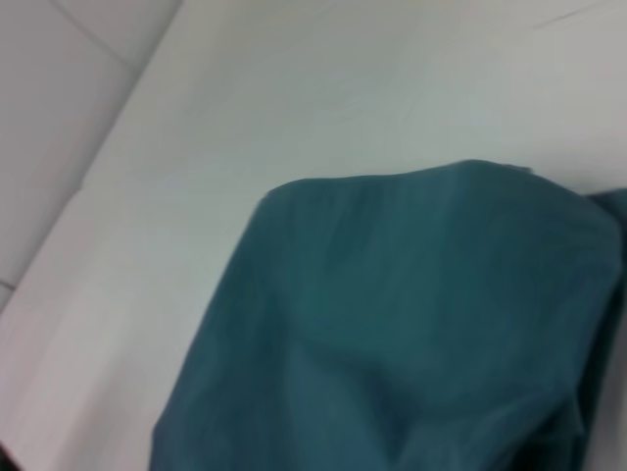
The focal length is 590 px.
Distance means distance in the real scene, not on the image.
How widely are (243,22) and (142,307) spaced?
0.407 meters

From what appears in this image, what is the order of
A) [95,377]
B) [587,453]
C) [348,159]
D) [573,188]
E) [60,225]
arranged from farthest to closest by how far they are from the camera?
[60,225]
[95,377]
[348,159]
[573,188]
[587,453]

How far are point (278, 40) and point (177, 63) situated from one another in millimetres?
270

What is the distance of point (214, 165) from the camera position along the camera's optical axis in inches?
22.95

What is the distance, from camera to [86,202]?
800mm

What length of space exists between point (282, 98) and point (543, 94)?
0.281m

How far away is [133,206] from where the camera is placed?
0.676 metres

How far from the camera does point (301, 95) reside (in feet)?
1.755

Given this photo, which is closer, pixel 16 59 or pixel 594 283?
pixel 594 283

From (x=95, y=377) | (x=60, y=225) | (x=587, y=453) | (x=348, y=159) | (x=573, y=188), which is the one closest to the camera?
(x=587, y=453)

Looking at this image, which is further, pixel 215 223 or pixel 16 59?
pixel 16 59

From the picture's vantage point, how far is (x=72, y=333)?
0.601 m

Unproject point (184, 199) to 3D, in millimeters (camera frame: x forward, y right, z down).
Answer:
(588, -133, -38)

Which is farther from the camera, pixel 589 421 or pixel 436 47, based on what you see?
pixel 436 47

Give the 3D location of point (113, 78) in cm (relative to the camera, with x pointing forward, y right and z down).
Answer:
(94.2, -32.4, -25.1)

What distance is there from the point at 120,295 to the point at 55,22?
522 mm

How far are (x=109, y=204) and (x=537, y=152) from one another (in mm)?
563

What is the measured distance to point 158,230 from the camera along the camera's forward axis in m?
0.592

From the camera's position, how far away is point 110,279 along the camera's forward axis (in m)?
0.612

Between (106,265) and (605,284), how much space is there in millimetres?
526

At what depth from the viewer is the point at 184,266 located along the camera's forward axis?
1.682 ft

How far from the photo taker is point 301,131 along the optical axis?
500mm

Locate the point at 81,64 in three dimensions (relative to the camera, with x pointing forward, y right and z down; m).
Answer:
(0.907, -0.359, -0.263)
